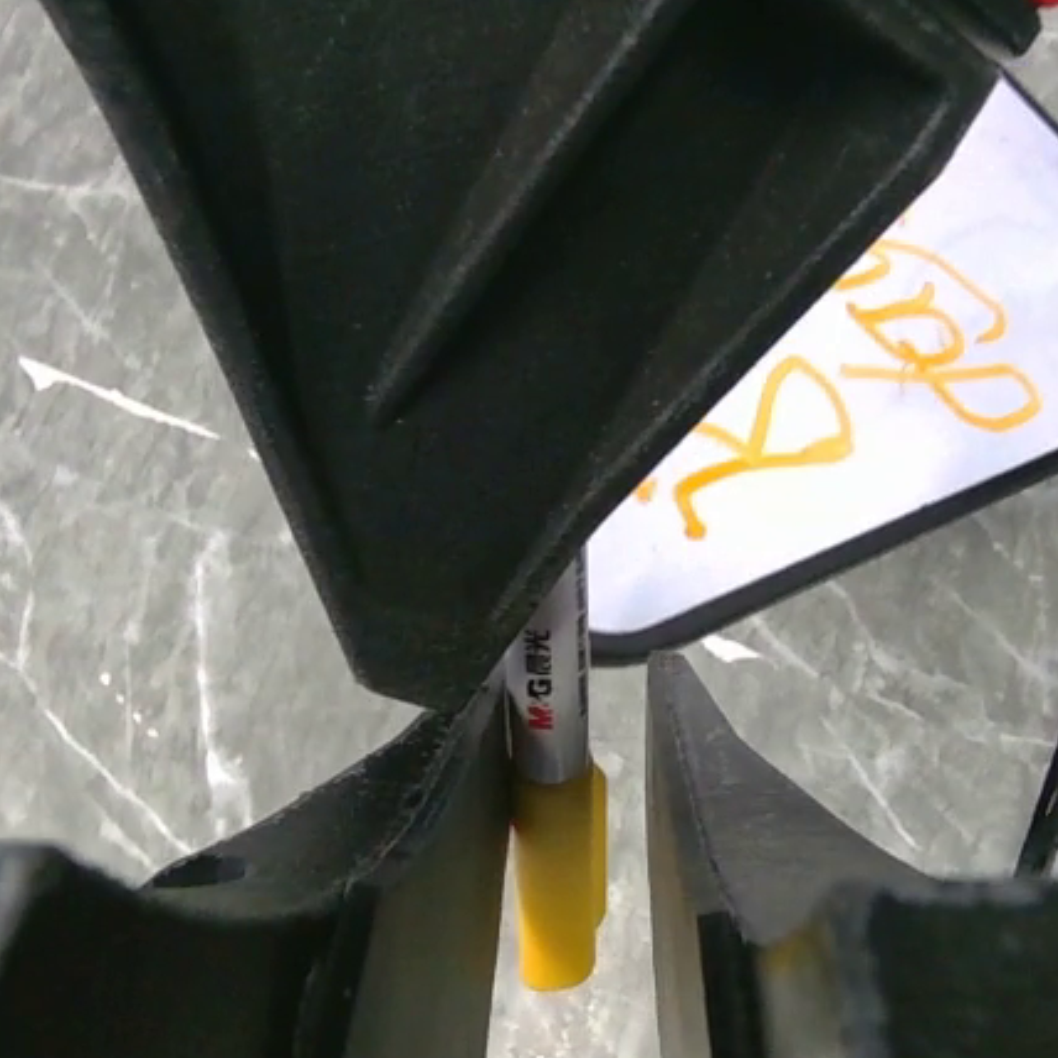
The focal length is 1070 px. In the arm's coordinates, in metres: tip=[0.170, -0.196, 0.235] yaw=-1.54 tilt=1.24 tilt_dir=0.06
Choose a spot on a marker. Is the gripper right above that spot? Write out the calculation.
Marker: pixel (545, 703)
Going straight down, the gripper lands at: (581, 673)
Gap right in the image ~ 0.000 m
Gap up in the image ~ -0.008 m
Image right, in the arm's axes = (cos(yaw), sin(yaw)) = (cos(-1.54), sin(-1.54)) = (0.031, -1.000)
Image up, in the arm's axes = (-sin(yaw), cos(yaw)) = (1.000, 0.031)
Move = gap right * image right + gap up * image up = 0.000 * (0.031, -1.000) + (-0.008) * (1.000, 0.031) = (-0.008, 0.000) m
New position = tip + move = (0.170, -0.196) + (-0.008, 0.000) = (0.162, -0.196) m
Distance to move = sqrt((-0.008)**2 + 0.000**2) = 0.008 m
Lined up (within 0.02 m)? 0.008 < 0.02, so yes
